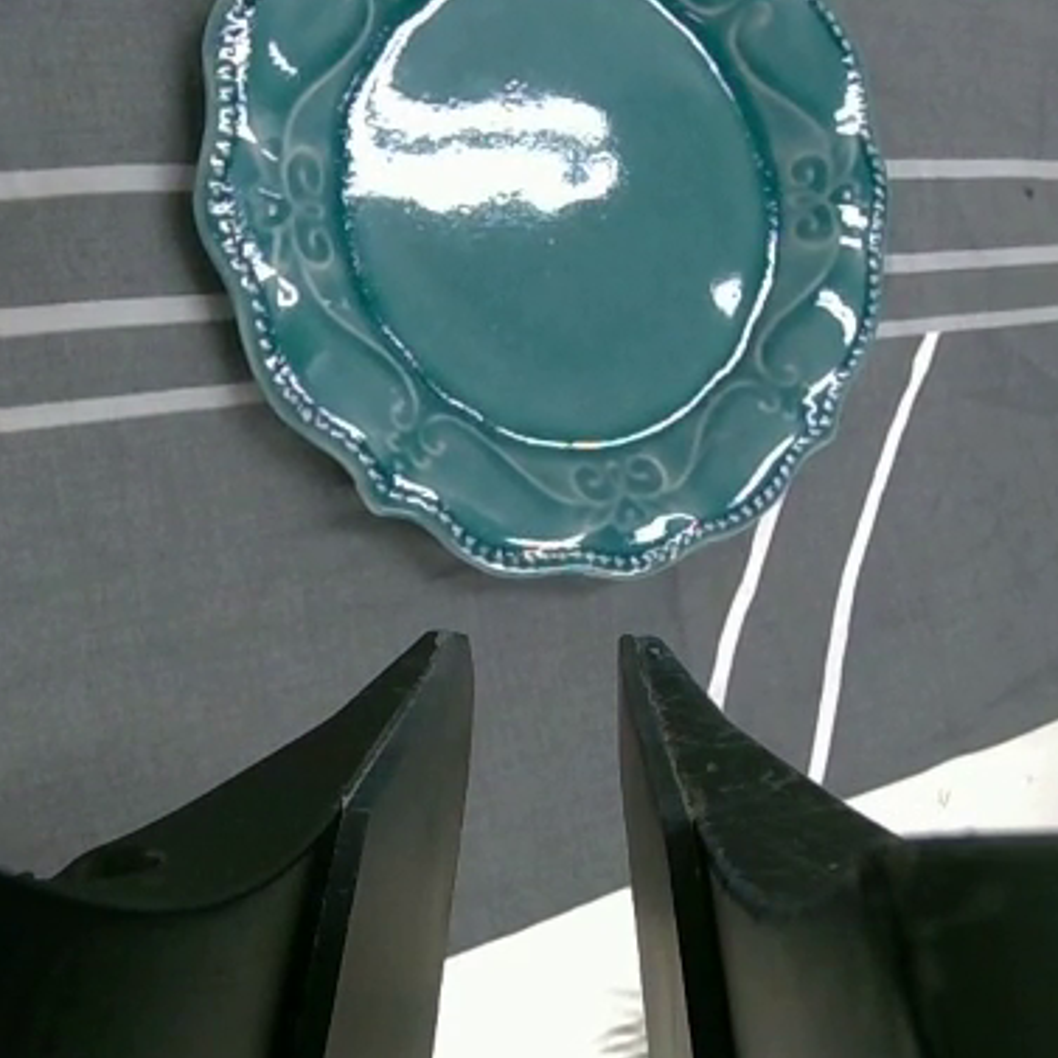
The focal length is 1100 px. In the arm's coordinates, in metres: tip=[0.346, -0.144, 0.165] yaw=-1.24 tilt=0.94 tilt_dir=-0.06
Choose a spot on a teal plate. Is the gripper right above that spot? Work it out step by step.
Teal plate: at (545, 175)
Spot straight below the gripper: (285, 575)
Gap right in the image ≈ 0.071 m
Gap up in the image ≈ 0.108 m
Image right, in the arm's axes = (cos(yaw), sin(yaw)) = (cos(-1.24), sin(-1.24)) = (0.325, -0.946)
Image up, in the arm's axes = (-sin(yaw), cos(yaw)) = (0.946, 0.325)
Move = gap right × image right + gap up × image up = 0.071 × (0.325, -0.946) + 0.108 × (0.946, 0.325) = (0.125, -0.032) m
Goal = tip + move = (0.346, -0.144) + (0.125, -0.032) = (0.471, -0.176) m
Length of the move = √(0.125² + (-0.032)²) = 0.129 m
Lined up (within 0.02 m)? 0.129 ≥ 0.02, so no
